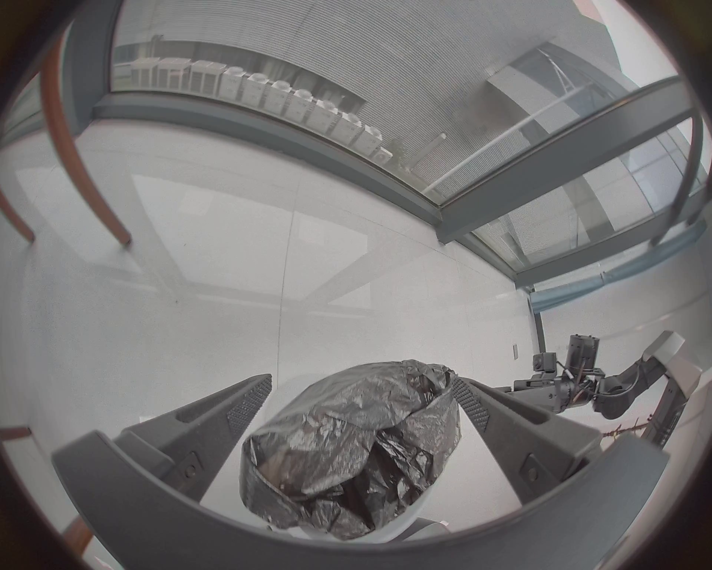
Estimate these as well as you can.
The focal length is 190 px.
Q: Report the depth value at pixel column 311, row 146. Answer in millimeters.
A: 487 mm from the camera.
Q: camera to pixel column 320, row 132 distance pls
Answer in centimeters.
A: About 50.0 cm from the camera.
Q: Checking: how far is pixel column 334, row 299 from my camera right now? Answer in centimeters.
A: Close to 45.3 cm.
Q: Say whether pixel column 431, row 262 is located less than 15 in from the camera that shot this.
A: No.
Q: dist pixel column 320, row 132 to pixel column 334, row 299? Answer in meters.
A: Roughly 0.518 m.
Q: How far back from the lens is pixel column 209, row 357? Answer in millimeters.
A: About 275 mm.
